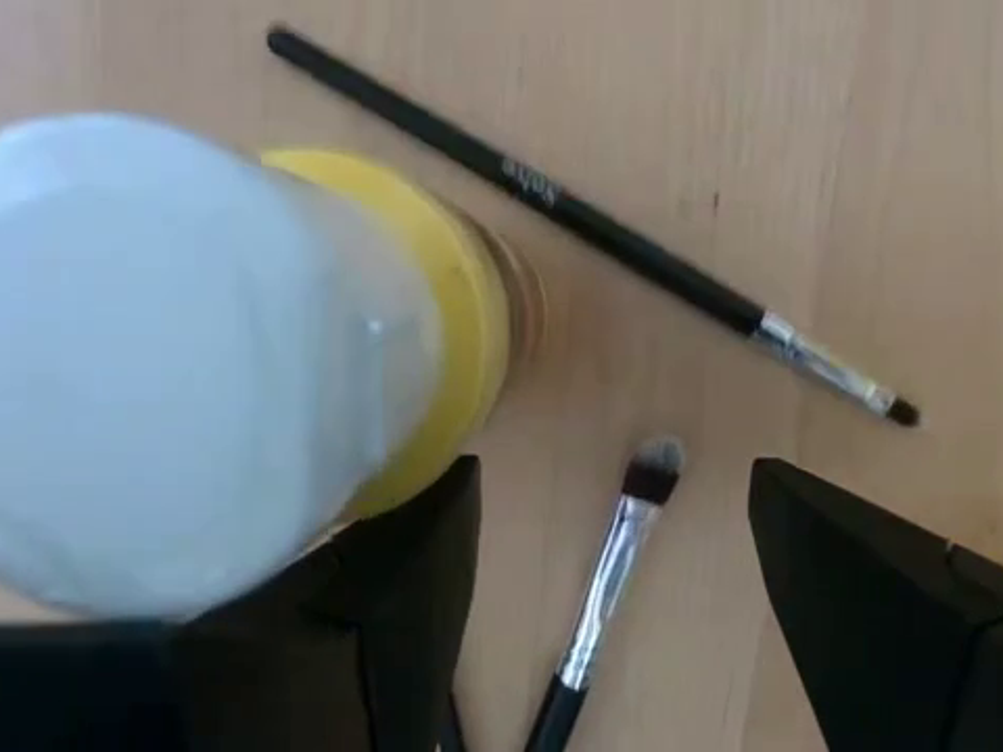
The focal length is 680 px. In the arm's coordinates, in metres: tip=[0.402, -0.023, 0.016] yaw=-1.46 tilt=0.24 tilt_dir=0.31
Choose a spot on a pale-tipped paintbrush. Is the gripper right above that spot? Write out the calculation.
Pale-tipped paintbrush: pixel (615, 565)
Where the gripper would land: (618, 447)
Gap right in the image ≈ -0.001 m
Gap up in the image ≈ -0.023 m
Image right, in the arm's axes = (cos(yaw), sin(yaw)) = (cos(-1.46), sin(-1.46)) = (0.111, -0.994)
Image up, in the arm's axes = (-sin(yaw), cos(yaw)) = (0.994, 0.111)
Move = gap right × image right + gap up × image up = -0.001 × (0.111, -0.994) + (-0.023) × (0.994, 0.111) = (-0.023, -0.002) m
Target = tip + move = (0.402, -0.023) + (-0.023, -0.002) = (0.379, -0.025) m
Distance to move = √((-0.023)² + (-0.002)²) = 0.023 m
Lined up (within 0.02 m)? 0.023 ≥ 0.02, so no
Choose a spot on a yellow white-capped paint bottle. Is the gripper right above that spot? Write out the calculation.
Yellow white-capped paint bottle: pixel (427, 314)
Where the gripper would land: (618, 447)
Gap right in the image ≈ -0.020 m
Gap up in the image ≈ 0.029 m
Image right, in the arm's axes = (cos(yaw), sin(yaw)) = (cos(-1.46), sin(-1.46)) = (0.111, -0.994)
Image up, in the arm's axes = (-sin(yaw), cos(yaw)) = (0.994, 0.111)
Move = gap right × image right + gap up × image up = -0.020 × (0.111, -0.994) + 0.029 × (0.994, 0.111) = (0.027, 0.023) m
Target = tip + move = (0.402, -0.023) + (0.027, 0.023) = (0.429, 0.000) m
Distance to move = √(0.027² + 0.023²) = 0.035 m
Lined up (within 0.02 m)? 0.035 ≥ 0.02, so no
